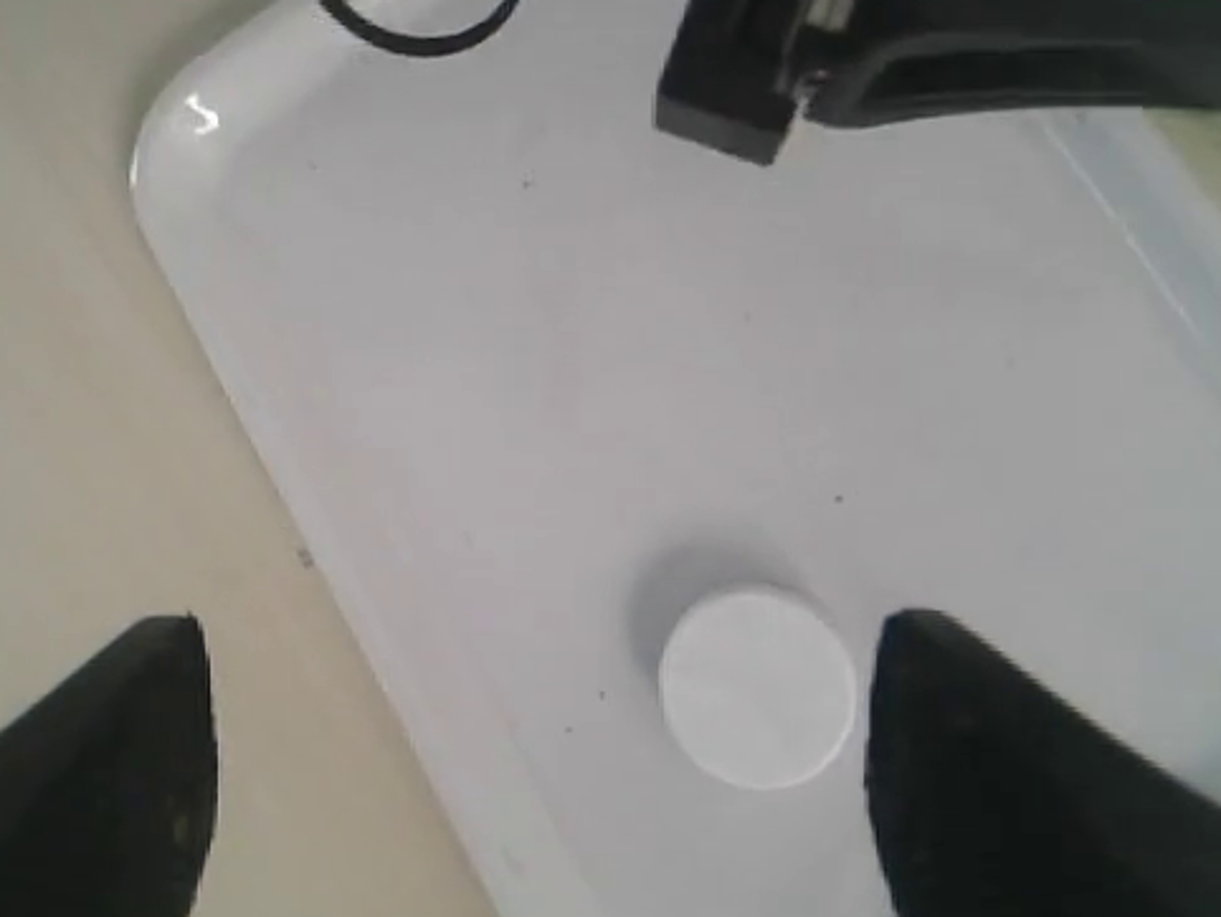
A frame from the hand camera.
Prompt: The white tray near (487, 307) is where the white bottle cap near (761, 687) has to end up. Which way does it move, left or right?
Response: Left

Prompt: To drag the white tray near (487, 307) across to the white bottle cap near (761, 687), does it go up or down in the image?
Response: Down

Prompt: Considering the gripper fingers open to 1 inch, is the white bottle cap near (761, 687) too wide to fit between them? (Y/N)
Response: Y

